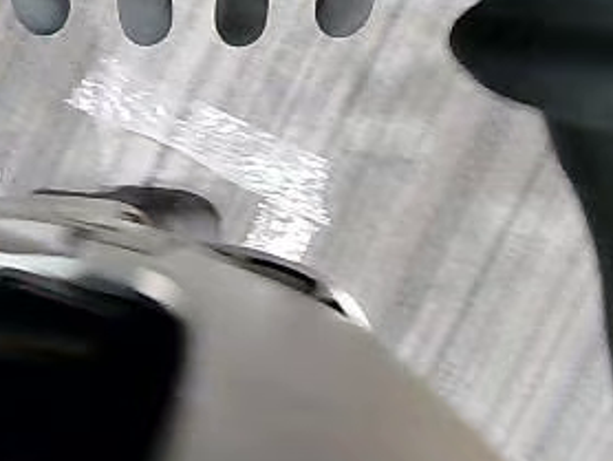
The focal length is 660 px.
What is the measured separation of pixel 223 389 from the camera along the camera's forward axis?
102mm

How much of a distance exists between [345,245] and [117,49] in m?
0.259

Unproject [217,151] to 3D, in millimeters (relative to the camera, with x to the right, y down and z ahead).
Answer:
(-76, -68, 568)

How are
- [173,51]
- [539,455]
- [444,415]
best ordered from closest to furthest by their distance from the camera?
[444,415]
[173,51]
[539,455]

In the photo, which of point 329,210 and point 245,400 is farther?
point 329,210

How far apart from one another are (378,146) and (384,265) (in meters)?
0.104

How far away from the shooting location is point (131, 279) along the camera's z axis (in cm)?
12.1

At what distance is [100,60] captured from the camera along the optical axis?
539 mm

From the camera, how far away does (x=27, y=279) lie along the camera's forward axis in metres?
0.118

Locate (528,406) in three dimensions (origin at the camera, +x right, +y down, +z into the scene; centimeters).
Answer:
(19.1, 15.1, 65.6)

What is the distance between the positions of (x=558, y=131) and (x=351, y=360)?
0.200ft

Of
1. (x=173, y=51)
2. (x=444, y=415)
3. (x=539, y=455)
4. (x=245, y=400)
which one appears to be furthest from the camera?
(x=539, y=455)

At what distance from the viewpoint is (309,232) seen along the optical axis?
59.2 cm

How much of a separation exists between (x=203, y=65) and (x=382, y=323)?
0.895 ft

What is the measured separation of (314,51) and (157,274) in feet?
1.553

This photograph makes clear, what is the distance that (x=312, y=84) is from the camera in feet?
1.861

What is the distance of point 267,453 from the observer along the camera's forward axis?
94 millimetres

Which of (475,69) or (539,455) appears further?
(539,455)

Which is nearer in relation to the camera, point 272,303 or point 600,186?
point 600,186

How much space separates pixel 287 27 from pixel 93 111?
0.181 meters

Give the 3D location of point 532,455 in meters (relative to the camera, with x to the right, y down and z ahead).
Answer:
(0.195, 0.194, 0.667)

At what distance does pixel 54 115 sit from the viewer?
54.3cm

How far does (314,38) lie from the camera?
56.0 cm
